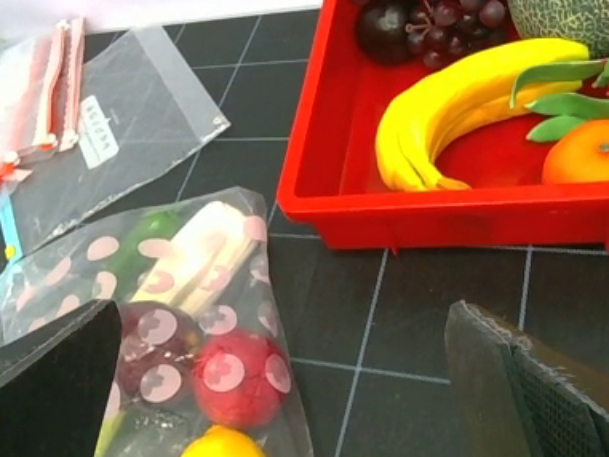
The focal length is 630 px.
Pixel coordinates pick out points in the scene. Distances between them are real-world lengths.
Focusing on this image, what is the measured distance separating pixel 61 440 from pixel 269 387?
0.942 ft

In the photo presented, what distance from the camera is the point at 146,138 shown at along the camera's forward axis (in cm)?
65.7

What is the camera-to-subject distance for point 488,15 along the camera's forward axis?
516 mm

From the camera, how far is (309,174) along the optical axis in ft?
1.55

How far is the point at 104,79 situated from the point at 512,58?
1.594 ft

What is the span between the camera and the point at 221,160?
603 millimetres

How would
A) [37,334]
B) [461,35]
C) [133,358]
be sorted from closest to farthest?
[37,334] < [133,358] < [461,35]

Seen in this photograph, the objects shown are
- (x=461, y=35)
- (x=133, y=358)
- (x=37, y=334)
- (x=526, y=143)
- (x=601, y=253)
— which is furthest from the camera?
(x=461, y=35)

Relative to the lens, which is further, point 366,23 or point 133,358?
point 366,23

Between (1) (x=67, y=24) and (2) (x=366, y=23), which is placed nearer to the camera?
(2) (x=366, y=23)

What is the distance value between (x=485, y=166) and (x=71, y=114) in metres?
0.47

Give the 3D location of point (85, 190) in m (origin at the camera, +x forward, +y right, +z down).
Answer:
(0.639, -0.225, -0.038)

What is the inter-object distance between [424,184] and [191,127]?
0.940ft

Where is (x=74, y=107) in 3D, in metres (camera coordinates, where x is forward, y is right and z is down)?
(0.724, -0.268, -0.140)

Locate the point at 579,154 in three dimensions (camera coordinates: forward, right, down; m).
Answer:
(0.414, 0.180, -0.049)

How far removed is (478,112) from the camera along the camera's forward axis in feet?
1.61

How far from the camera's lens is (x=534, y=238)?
43.8 centimetres

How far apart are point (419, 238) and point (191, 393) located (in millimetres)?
196

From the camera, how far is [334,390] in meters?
0.43

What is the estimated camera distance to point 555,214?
0.40 meters

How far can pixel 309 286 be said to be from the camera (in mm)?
489

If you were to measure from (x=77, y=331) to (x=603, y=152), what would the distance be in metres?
0.38
